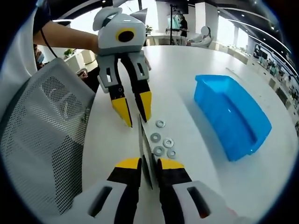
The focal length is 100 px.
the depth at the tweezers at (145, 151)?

0.133m

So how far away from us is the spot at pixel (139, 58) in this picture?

0.156m

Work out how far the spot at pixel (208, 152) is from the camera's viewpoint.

0.123m

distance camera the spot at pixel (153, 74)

0.282m

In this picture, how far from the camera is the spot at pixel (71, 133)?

0.153m

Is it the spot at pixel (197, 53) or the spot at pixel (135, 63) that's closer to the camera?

the spot at pixel (135, 63)

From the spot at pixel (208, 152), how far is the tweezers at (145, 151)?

0.096m

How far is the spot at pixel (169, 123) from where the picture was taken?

0.164m

